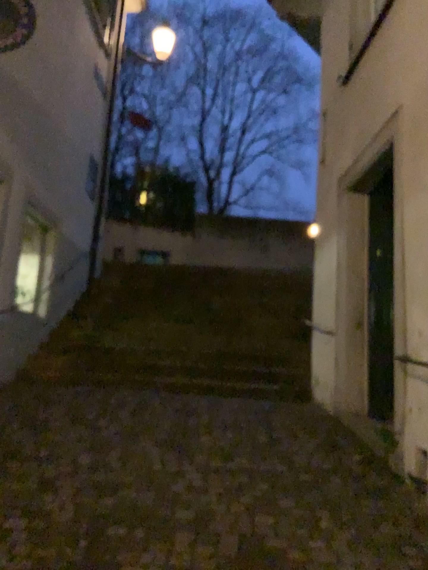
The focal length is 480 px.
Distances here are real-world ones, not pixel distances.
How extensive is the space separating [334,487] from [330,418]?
5.16 feet

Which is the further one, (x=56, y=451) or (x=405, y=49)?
(x=405, y=49)

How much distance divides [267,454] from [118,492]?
3.81 ft

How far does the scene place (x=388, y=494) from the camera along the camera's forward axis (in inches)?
111

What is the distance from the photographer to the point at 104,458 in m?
3.10

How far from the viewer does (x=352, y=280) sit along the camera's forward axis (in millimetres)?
4520

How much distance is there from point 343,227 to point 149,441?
2.67 meters

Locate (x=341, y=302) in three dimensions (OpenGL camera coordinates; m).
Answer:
(1.23, -0.23, -4.64)

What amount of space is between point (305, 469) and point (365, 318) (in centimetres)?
169

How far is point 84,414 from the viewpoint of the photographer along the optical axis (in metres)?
4.10

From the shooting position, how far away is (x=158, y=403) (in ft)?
15.1

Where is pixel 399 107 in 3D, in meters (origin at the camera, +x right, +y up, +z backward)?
(1.32, 1.22, -3.43)

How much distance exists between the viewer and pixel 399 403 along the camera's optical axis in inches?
123

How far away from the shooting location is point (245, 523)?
2.31 meters

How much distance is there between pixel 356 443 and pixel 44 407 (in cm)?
264

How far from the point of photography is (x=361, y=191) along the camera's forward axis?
14.6 ft

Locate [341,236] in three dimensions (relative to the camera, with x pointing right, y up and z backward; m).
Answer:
(1.24, 0.42, -4.69)

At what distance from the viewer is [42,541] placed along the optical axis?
2064 mm

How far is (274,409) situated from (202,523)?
2356 millimetres
